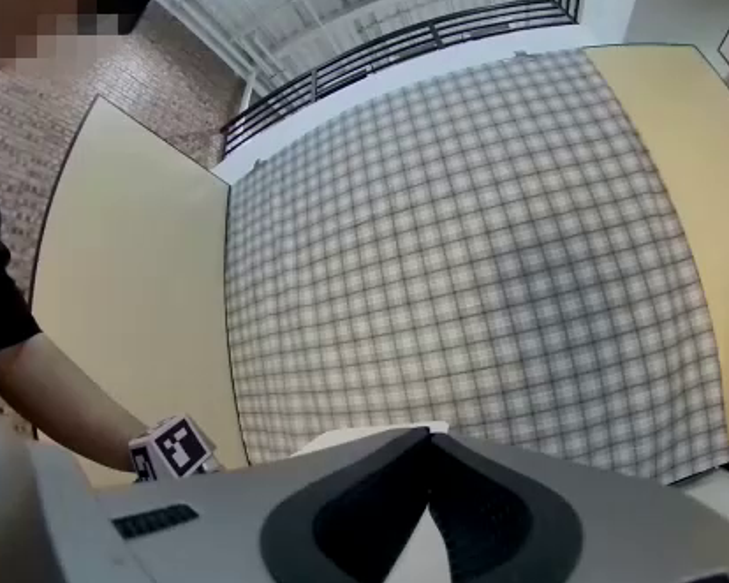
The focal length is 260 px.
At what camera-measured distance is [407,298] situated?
85.6cm

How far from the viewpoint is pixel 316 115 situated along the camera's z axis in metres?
2.317

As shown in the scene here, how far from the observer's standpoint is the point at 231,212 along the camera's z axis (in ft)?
4.832

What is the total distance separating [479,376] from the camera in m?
0.713

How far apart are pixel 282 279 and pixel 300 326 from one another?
9.03 inches

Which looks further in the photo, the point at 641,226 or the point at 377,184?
the point at 377,184

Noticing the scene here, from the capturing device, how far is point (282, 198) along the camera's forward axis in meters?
1.248

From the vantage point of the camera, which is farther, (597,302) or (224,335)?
(224,335)

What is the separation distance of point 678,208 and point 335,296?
4.119 feet

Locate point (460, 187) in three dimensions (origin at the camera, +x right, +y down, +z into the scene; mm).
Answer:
(312, -360, 830)

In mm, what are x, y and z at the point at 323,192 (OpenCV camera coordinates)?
(-183, -410, 1112)

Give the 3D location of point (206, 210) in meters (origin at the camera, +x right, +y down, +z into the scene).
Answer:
(-0.853, -0.423, 1.376)

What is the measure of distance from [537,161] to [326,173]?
2.757 ft

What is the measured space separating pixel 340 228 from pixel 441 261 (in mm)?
422

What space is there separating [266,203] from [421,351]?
1035 mm

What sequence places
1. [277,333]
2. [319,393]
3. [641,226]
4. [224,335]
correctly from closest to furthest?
[641,226] → [319,393] → [277,333] → [224,335]

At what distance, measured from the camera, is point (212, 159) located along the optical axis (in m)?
3.083

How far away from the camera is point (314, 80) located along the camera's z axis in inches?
100.76

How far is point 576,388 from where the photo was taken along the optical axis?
57.1cm

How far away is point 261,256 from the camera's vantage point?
49.66 inches

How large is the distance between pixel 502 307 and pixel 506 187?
0.405 metres

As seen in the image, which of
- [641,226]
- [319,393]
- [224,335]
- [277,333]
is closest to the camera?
[641,226]

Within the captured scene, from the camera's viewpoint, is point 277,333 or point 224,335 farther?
point 224,335
